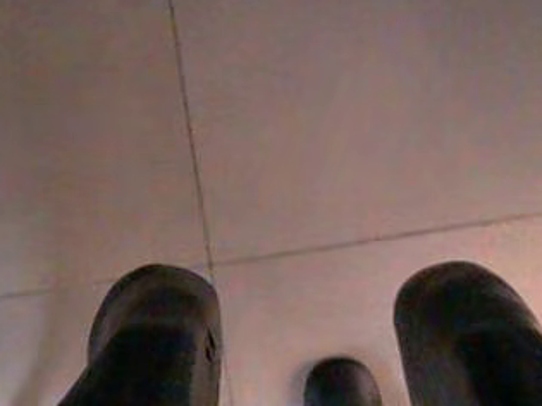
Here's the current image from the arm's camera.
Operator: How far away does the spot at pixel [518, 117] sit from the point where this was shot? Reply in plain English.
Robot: Judging by eye, the spot at pixel [518, 117] is 636mm from the camera.
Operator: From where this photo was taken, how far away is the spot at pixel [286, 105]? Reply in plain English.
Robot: The spot at pixel [286, 105] has a depth from the camera of 648mm.
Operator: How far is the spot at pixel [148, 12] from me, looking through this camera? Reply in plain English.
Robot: The distance from the camera to the spot at pixel [148, 12] comes out to 664mm.
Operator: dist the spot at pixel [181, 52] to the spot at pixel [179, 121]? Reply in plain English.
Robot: The distance separating the spot at pixel [181, 52] and the spot at pixel [179, 121] is roughly 64mm.
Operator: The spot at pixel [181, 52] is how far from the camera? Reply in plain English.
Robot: The z-distance from the camera to the spot at pixel [181, 52] is 658mm.
